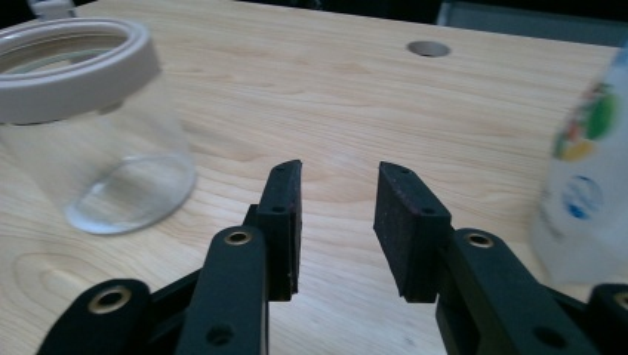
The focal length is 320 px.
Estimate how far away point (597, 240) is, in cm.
13.0
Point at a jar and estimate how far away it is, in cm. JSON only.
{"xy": [92, 136], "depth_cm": 14.0}
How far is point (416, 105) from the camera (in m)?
0.277
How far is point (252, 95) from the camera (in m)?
0.294
